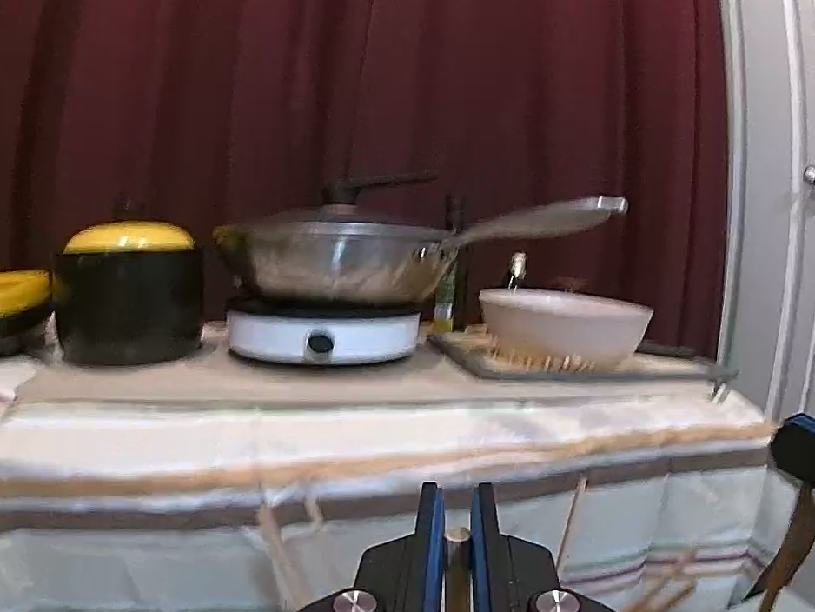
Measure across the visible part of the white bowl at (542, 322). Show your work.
Physical size ≈ 20.7 cm
Edges: (483, 314), (643, 336)
Size in pixels = sqrt((643 - 483)^2 + (336 - 314)^2) = 162 px
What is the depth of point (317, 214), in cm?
57.2
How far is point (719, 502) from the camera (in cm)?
61.1
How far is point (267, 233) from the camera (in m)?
0.534
